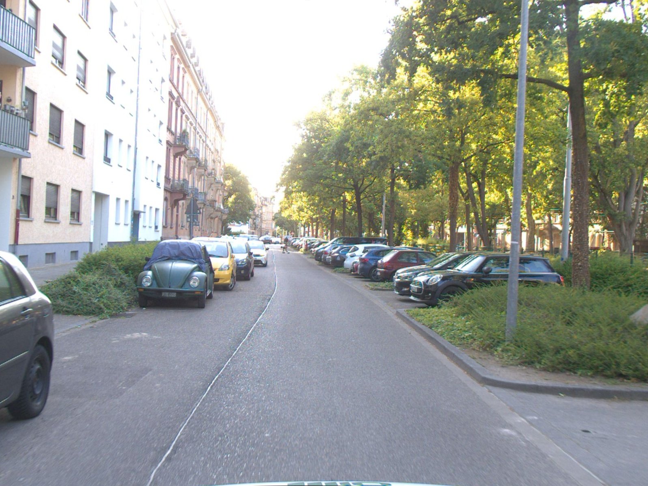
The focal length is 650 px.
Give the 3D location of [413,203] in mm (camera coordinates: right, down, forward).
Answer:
(8619, -3584, 63419)

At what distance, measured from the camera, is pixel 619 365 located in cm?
803

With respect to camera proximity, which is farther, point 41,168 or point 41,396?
point 41,168

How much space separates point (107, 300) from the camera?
1345 cm

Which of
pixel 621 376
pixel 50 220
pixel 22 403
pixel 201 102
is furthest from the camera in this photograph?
pixel 201 102

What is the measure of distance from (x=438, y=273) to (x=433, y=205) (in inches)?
1803

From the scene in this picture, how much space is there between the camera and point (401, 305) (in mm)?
17252

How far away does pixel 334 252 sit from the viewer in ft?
127

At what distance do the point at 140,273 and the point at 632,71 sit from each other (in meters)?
11.9

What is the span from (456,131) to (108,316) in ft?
43.0

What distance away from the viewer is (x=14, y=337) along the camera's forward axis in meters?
5.00

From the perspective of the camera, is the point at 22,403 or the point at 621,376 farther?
the point at 621,376

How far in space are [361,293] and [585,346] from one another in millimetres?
12974

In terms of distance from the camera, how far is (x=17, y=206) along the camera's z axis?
2024 centimetres

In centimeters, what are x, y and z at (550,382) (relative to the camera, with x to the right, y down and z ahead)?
(252, 148, 738)

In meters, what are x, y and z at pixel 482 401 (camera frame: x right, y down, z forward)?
(1.56, 1.50, 6.52)

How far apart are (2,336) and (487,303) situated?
28.6 feet

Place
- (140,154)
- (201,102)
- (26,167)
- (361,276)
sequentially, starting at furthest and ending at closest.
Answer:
(201,102)
(140,154)
(361,276)
(26,167)

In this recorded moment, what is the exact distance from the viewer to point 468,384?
729cm

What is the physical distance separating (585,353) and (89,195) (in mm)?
25480

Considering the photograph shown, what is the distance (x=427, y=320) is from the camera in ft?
40.4

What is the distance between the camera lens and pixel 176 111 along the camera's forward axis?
5442cm

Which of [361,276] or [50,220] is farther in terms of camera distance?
[361,276]
